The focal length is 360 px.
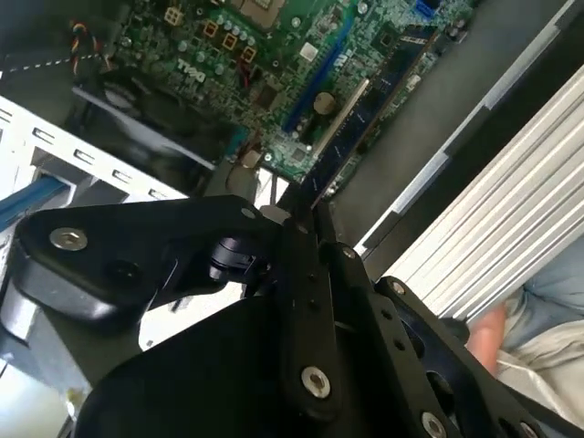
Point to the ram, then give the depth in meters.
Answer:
[374,101], 0.142 meters

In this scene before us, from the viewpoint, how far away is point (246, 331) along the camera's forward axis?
0.076 metres

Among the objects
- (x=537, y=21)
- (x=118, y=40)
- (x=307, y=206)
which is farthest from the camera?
(x=118, y=40)

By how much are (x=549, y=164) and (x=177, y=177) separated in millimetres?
387

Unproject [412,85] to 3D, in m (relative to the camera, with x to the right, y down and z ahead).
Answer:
(0.112, -0.122, 0.330)

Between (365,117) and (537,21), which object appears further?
(537,21)

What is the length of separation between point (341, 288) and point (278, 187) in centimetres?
25.6

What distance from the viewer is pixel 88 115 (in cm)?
21.0

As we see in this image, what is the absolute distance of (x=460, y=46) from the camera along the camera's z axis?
298 mm

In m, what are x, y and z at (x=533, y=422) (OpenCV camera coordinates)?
(0.055, 0.046, 0.081)

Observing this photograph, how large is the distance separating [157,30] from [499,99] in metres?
0.274

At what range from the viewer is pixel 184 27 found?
308 millimetres

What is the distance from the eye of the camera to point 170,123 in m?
0.238

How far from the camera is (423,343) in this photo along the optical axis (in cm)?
10.0

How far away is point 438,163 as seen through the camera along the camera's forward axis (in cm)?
20.9

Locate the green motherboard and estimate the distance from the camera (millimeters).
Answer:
[229,64], 323 millimeters

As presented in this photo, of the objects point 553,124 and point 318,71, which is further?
point 553,124

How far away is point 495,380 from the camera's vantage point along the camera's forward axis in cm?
8.9

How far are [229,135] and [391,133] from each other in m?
0.154
